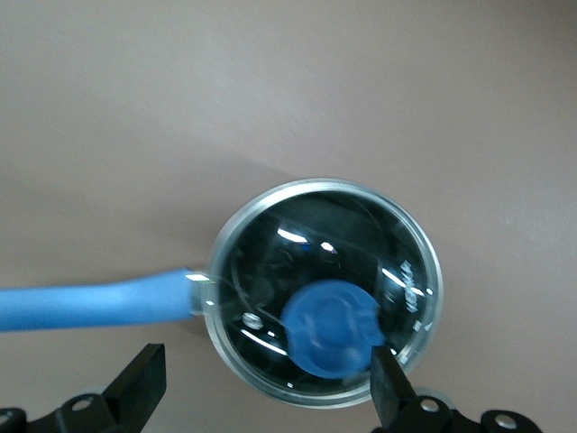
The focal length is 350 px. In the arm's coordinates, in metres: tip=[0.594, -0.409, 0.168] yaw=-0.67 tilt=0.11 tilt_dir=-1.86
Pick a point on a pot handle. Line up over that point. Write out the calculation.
Pot handle: pixel (91, 306)
Spot straight below the gripper: (272, 279)
Offset right in the picture ≈ -0.123 m
Offset up in the picture ≈ -0.007 m
Picture right, in the arm's axes = (cos(yaw), sin(yaw)) = (cos(-0.67), sin(-0.67)) = (0.784, -0.621)
Picture up, in the arm's axes = (-sin(yaw), cos(yaw)) = (0.621, 0.784)
Move = offset right × picture right + offset up × picture up = -0.123 × (0.784, -0.621) + (-0.007) × (0.621, 0.784) = (-0.101, 0.071) m
Target = tip + move = (0.594, -0.409) + (-0.101, 0.071) = (0.493, -0.338) m
Length of the move = √((-0.101)² + 0.071²) = 0.123 m
Lined up before the move (within 0.02 m)? 0.123 ≥ 0.02, so no
